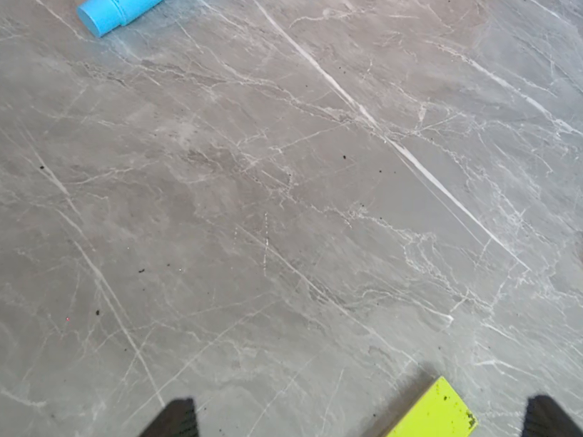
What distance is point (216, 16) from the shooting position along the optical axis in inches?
15.83

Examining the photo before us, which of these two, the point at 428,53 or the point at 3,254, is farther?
the point at 428,53

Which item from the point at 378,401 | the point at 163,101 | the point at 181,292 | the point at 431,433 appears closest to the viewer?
the point at 431,433

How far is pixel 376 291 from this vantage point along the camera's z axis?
1.028 ft

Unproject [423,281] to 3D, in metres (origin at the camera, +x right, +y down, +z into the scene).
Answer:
(0.088, 0.038, 0.316)

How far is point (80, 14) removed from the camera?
37.0 centimetres

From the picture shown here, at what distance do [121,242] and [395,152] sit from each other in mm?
195

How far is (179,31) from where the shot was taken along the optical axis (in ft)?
1.29

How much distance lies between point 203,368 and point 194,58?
21.7 cm

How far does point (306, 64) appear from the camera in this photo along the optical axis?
0.39 m

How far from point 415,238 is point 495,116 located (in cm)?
13.3

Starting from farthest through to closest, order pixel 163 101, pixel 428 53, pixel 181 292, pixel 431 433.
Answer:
pixel 428 53 → pixel 163 101 → pixel 181 292 → pixel 431 433

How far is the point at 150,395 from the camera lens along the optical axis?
11.29 inches

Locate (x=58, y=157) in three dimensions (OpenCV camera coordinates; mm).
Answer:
(-151, -40, 342)

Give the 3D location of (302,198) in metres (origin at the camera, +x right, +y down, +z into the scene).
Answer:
(0.009, -0.014, 0.337)

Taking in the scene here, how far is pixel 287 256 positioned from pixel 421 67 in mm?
197

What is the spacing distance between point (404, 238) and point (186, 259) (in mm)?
143

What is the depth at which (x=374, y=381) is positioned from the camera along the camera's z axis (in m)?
0.29

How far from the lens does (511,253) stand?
0.33 metres

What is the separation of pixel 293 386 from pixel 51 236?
0.556ft

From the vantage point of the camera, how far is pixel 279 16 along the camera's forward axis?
0.41m

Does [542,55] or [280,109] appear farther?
[542,55]
